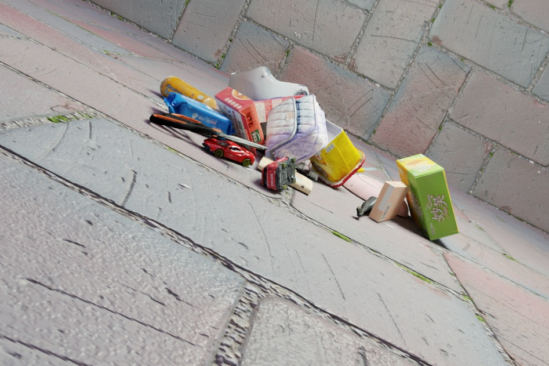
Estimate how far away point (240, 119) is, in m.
1.134
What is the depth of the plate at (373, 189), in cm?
135.2
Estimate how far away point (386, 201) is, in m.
1.151
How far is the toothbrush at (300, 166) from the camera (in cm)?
121.7
